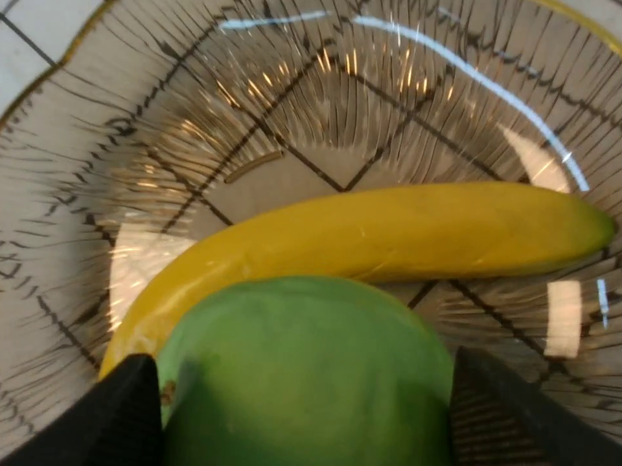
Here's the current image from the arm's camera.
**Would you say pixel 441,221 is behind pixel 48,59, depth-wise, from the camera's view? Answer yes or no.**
No.

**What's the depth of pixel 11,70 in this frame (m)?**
0.279

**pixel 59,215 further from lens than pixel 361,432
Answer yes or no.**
Yes.

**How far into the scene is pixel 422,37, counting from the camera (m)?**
0.233

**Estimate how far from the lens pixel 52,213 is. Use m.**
0.242

